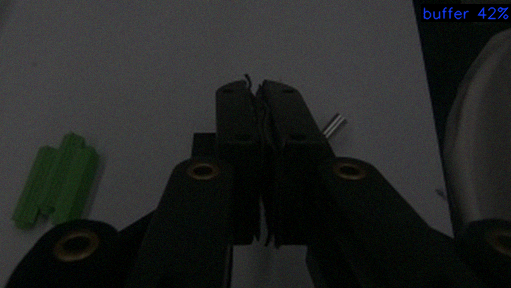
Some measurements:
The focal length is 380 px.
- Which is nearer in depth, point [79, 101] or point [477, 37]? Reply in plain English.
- I'd say point [79, 101].
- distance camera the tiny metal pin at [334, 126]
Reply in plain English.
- Its depth is about 13 cm.
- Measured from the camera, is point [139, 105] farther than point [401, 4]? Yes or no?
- No.
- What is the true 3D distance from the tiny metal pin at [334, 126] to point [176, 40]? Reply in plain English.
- Best guess: 7 cm.
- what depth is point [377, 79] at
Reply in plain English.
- Roughly 14 cm from the viewpoint.
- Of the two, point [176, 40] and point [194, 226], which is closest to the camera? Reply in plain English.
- Point [194, 226], by the look of it.
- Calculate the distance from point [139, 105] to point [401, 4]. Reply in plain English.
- My estimate is 11 cm.
